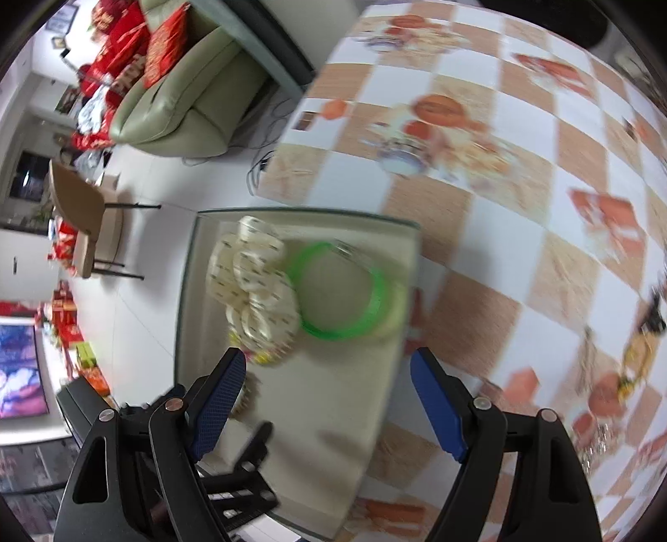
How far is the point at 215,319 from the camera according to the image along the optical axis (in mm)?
248

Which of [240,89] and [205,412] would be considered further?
[240,89]

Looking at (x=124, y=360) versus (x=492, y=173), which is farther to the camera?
(x=124, y=360)

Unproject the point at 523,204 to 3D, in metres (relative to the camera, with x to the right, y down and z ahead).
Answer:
(0.150, -0.055, 0.159)

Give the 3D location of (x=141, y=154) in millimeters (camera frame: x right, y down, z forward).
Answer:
(-1601, -1013, 1564)

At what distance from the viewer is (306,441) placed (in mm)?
197

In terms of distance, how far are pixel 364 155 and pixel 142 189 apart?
1.926 metres

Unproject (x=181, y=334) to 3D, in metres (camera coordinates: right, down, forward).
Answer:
(-0.158, 0.064, 0.229)

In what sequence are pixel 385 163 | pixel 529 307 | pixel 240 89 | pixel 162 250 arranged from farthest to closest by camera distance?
pixel 162 250 > pixel 240 89 > pixel 385 163 > pixel 529 307

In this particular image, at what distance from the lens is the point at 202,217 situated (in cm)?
23.7

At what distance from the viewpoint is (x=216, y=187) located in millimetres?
1080

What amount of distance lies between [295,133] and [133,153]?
2494mm

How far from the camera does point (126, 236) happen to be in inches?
57.48

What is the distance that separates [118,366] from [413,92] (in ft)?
7.832

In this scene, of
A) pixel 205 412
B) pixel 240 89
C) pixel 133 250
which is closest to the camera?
pixel 205 412

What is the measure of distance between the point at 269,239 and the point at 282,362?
0.355 feet

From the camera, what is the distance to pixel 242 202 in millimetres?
1003

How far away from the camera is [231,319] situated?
0.192 meters

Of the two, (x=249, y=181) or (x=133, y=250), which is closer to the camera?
(x=249, y=181)

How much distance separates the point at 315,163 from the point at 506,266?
0.188 meters

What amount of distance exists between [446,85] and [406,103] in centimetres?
5.0

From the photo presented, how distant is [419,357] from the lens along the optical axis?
0.100 meters

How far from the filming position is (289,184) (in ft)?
0.779
